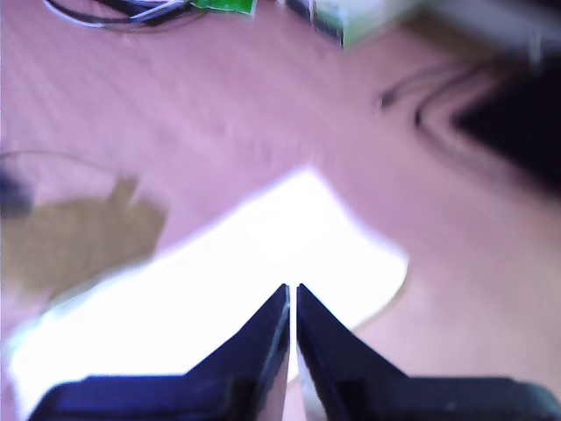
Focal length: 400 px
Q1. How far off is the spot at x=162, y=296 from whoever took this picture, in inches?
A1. 11.3

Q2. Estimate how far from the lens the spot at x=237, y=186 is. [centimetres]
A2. 34.9

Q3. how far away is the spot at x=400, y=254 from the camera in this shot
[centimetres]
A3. 30.2

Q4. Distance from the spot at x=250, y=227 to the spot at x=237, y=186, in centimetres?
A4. 4.6

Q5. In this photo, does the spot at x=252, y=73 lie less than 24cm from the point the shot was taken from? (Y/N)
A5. N

